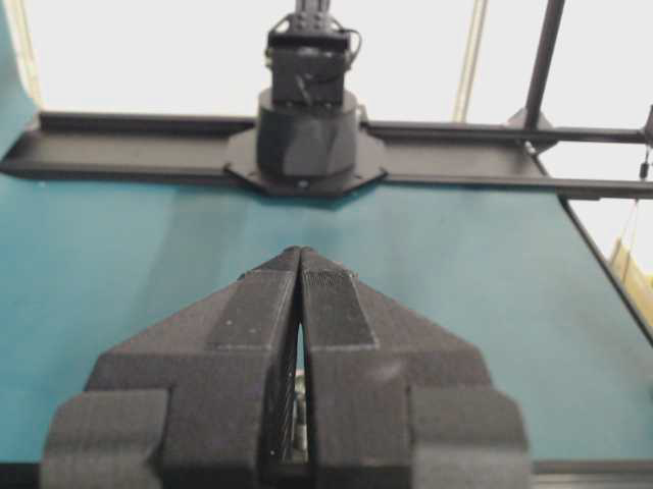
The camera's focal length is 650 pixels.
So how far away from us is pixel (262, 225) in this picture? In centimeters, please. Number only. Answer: 70.6
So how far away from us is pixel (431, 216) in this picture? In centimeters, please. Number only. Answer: 72.5
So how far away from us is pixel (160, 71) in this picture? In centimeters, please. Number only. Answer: 143.8
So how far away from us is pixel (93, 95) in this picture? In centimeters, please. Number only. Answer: 146.2
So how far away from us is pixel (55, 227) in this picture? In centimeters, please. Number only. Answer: 69.8
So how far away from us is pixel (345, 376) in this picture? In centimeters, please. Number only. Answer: 8.1
